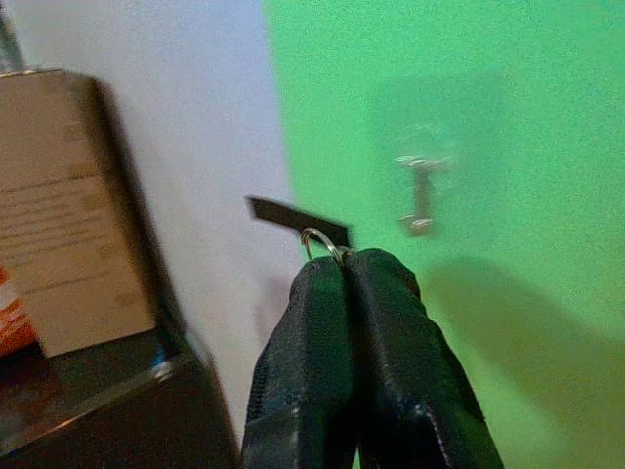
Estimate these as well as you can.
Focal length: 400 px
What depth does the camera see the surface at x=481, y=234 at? 12 cm
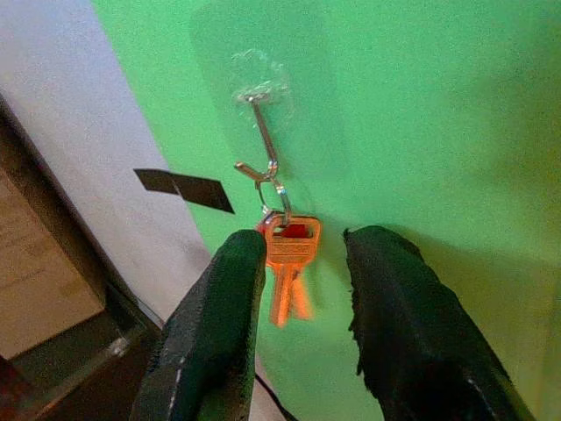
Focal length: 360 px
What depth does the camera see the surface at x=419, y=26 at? 6 cm
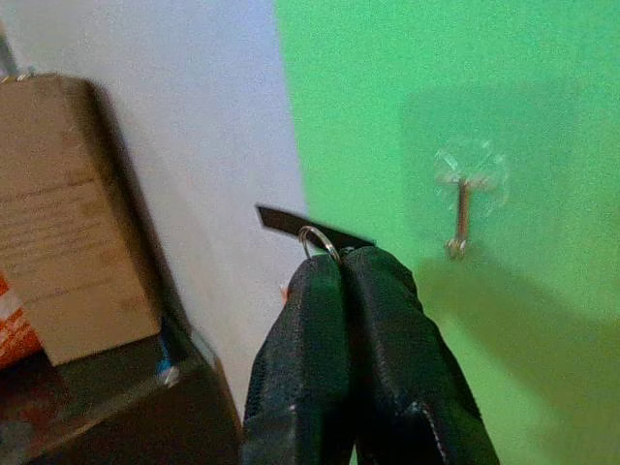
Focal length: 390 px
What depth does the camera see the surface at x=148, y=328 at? 59 cm
